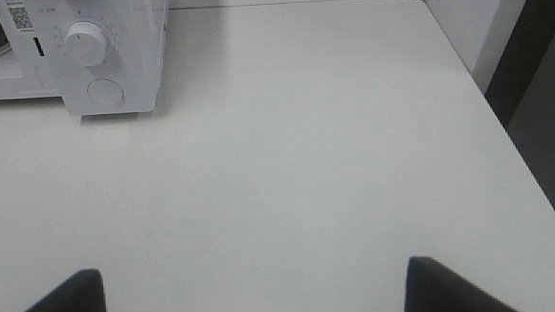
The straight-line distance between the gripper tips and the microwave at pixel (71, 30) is 15.1 in.
